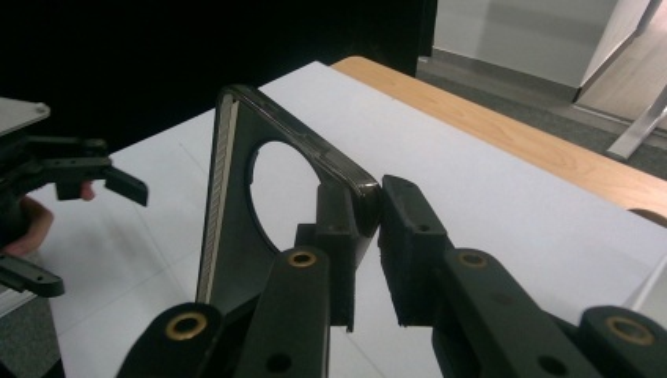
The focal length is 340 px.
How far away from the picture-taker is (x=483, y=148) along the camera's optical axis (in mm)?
437

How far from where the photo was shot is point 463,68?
71.39 inches

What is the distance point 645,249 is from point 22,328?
5.541 ft

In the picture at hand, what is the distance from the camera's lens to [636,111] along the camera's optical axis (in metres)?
1.448

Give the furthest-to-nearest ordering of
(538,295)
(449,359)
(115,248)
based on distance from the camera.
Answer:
(115,248) > (538,295) > (449,359)

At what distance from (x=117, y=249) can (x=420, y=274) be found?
0.401 meters

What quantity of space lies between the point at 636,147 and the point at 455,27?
97.2cm

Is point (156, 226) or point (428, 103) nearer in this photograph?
point (156, 226)

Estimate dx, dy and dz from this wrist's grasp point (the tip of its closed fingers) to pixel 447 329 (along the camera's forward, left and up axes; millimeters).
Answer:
(-43, -14, -22)

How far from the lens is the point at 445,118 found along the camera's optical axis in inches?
20.65

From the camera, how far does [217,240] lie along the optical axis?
171 mm

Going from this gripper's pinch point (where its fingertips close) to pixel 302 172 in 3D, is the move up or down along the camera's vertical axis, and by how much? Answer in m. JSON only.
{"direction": "up", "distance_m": 0.027}

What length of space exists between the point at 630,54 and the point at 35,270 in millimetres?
2444

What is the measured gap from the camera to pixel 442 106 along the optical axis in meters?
0.548

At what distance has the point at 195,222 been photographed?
15.57 inches

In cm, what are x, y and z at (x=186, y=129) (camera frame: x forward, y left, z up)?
(52.9, 22.7, 9.1)

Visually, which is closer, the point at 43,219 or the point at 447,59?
the point at 43,219

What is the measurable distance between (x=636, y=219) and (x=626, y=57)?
78.17 inches

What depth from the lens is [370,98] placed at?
0.546 meters

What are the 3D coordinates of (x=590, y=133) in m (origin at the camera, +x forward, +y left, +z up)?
(1.378, -1.047, 0.224)

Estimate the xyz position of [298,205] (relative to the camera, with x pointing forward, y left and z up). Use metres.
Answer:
(0.399, 0.040, -0.020)

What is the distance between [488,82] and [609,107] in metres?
0.514

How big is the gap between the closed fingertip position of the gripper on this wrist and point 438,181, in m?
0.315

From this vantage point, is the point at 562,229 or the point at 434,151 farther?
the point at 434,151

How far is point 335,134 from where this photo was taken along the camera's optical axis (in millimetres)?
487

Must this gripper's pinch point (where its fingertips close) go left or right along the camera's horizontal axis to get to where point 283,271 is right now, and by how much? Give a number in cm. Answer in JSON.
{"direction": "left", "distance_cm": 1.8}

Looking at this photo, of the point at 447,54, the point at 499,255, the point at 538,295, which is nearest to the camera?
the point at 538,295
